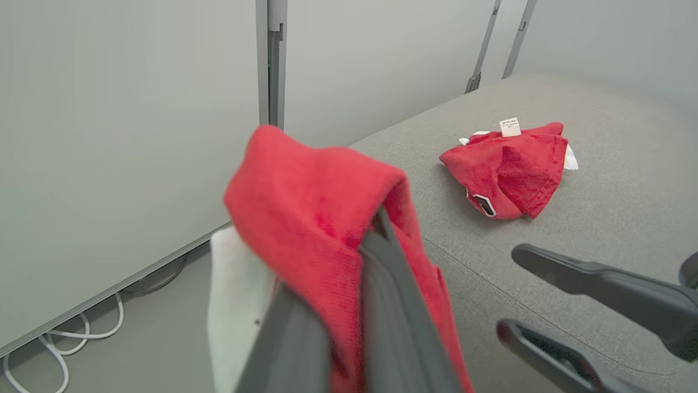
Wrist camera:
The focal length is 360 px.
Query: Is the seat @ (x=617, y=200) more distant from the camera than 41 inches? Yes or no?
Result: no
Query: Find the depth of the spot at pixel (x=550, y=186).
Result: 17.9 inches
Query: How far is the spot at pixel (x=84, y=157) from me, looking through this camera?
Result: 20.6 inches
